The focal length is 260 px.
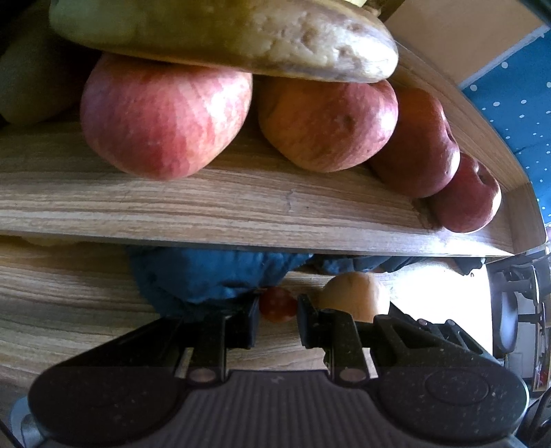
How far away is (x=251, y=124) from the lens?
12.1cm

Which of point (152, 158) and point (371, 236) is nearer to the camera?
point (152, 158)

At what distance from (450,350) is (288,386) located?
0.052 metres

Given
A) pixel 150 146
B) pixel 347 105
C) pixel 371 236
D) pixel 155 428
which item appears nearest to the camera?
pixel 155 428

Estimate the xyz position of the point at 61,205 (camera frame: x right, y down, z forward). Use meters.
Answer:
(-0.090, -0.014, 0.078)

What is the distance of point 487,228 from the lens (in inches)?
9.29

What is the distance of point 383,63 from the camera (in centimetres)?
6.1

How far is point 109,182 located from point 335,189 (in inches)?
4.45

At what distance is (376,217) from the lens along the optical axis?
0.481ft

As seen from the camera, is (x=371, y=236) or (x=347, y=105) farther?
(x=371, y=236)

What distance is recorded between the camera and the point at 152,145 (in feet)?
0.207

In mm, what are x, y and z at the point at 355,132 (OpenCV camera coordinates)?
(31, -42, 92)

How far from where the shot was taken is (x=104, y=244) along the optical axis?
13.6cm

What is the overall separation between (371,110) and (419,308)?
22.8cm

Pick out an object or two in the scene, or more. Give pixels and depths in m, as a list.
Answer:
- small red fruit (278, 305): 0.149 m

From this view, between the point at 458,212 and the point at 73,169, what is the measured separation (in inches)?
9.04

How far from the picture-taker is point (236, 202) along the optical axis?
4.39 inches

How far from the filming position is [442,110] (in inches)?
4.69
